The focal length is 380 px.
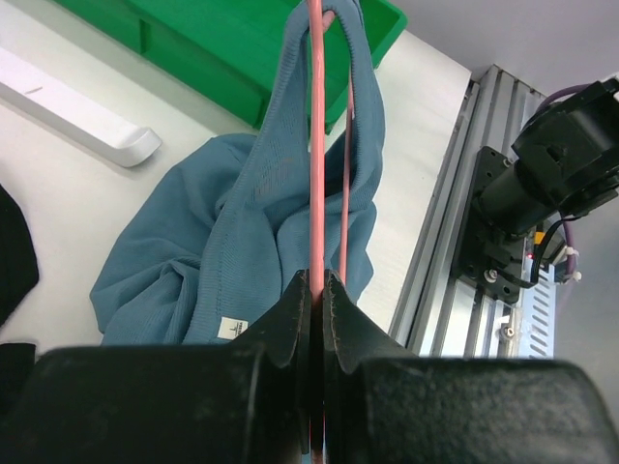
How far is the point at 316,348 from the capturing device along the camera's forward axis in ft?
0.335

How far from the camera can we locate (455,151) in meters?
0.454

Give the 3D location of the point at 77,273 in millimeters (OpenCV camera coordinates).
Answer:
(-157, 27, 248)

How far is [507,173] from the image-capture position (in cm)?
36.4

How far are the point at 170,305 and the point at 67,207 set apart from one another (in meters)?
0.129

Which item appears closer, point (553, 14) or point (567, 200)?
point (567, 200)

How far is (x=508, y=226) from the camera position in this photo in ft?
1.230

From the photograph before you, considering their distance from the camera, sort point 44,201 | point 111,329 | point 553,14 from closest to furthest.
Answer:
point 111,329, point 44,201, point 553,14

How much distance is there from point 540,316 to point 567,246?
0.372ft

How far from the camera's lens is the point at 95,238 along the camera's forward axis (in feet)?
0.862

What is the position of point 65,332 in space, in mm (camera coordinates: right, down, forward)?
(-153, 61, 230)

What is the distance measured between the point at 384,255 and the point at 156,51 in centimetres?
27.7

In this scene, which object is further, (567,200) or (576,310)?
(576,310)

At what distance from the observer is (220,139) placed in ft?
1.033

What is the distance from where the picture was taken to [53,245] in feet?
0.825

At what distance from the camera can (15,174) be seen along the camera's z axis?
26.5 cm

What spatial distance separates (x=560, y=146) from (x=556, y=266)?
0.565 ft

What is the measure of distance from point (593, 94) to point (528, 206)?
105 mm

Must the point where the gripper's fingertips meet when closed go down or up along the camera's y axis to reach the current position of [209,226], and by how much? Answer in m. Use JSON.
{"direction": "up", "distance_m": 0.023}

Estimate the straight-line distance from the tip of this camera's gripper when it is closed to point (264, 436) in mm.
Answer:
107

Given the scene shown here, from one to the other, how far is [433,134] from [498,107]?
15.2 centimetres

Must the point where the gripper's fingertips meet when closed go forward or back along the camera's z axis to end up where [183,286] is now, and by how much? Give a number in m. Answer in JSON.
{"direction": "forward", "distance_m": 0.066}

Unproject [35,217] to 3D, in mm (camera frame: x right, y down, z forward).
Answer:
(-191, -11, 256)

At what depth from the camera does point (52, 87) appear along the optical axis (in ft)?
0.944

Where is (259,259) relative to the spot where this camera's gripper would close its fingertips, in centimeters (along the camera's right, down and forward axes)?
(-3.5, -0.2, 8.5)

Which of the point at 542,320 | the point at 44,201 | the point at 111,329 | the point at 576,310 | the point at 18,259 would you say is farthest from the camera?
the point at 576,310

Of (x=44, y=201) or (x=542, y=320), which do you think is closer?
(x=44, y=201)
